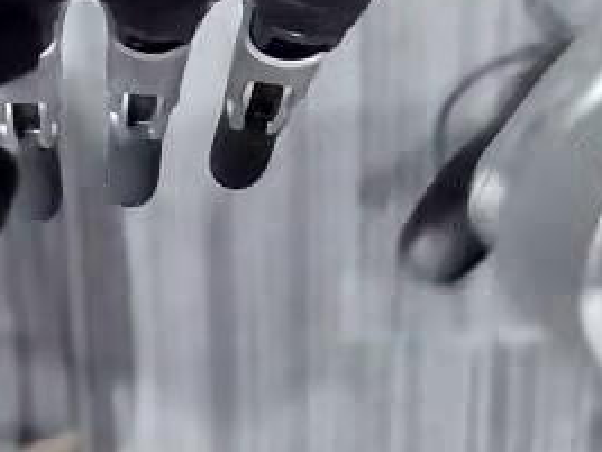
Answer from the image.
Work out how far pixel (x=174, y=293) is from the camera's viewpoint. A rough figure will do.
The depth is 643 millimeters.
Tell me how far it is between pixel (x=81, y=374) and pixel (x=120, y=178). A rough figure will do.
522 millimeters
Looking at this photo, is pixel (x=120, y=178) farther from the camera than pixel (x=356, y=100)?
no
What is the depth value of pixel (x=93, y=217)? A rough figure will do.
Somewhere near 641 millimeters.
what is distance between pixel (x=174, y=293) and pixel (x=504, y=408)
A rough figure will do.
Around 302 millimeters, point to point.
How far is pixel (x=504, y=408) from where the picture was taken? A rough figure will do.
The camera is 637 millimeters from pixel (x=504, y=408).
